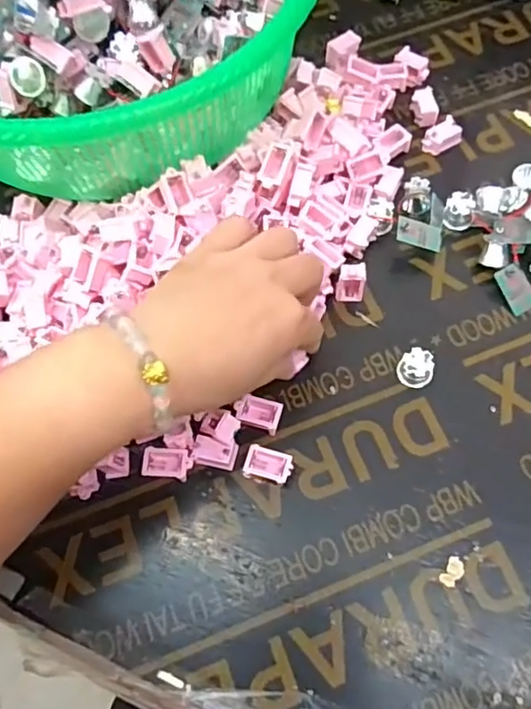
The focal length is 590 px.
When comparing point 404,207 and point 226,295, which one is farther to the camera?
point 404,207

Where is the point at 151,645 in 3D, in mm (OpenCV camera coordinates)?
(-66, 167, 332)

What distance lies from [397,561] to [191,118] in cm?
33.1

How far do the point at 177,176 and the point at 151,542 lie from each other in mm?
235

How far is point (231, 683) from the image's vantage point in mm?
321

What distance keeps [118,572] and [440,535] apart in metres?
0.20

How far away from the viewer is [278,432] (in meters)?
0.38

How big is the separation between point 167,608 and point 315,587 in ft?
0.29

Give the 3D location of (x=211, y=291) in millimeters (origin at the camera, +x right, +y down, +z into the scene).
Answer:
(-27, -32, 305)

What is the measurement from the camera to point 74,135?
34.2 centimetres

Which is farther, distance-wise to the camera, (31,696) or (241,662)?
(31,696)

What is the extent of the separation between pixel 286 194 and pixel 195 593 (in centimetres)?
26.4

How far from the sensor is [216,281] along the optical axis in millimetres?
309

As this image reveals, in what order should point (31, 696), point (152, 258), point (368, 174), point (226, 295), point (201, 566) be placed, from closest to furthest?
point (226, 295) < point (201, 566) < point (152, 258) < point (368, 174) < point (31, 696)

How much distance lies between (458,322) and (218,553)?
0.723ft

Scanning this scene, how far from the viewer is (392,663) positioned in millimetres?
320

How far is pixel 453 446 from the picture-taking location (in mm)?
367

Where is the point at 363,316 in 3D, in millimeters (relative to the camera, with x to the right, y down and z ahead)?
(68, -26, 410)

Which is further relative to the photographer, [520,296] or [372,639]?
[520,296]

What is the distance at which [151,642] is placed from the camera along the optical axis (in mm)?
333

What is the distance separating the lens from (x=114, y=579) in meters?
0.35

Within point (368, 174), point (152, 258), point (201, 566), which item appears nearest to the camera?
point (201, 566)

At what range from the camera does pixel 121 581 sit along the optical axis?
351 millimetres
